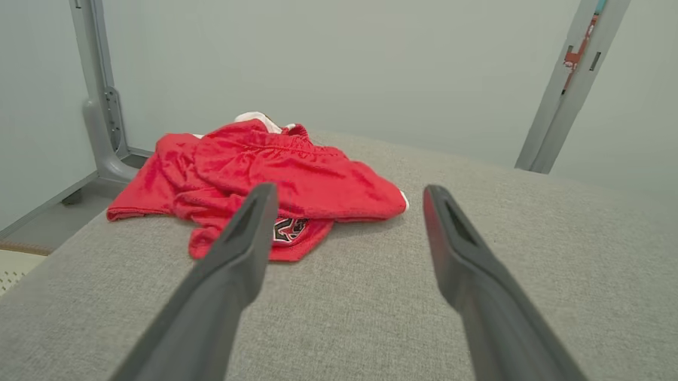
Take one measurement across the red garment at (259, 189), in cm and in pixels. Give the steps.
Physical span ≈ 24.9 cm
Opposite edges: (128, 185), (401, 194)
Apparent span = √((401 − 128)² + (194 − 185)²) = 273 px
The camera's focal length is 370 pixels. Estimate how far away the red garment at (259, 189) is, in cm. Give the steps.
Distance = focal length × physical span / apparent span = 370 × 24.9 / 273 = 33.7 cm
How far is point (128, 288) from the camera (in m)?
0.248
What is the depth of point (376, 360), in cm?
21.9
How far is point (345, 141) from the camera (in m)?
0.488
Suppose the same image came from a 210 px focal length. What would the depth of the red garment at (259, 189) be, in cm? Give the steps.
Distance = focal length × physical span / apparent span = 210 × 24.9 / 273 = 19.2 cm
